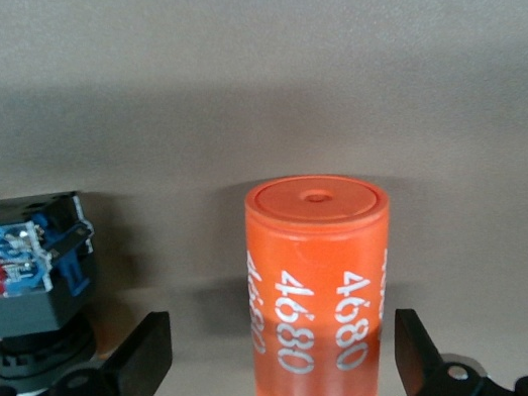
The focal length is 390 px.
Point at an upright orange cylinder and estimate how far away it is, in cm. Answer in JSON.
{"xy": [316, 268], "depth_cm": 10.6}
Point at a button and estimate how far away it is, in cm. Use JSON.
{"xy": [31, 274], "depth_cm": 12.2}
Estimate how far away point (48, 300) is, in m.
0.12
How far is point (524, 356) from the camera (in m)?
0.18
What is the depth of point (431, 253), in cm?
16.0
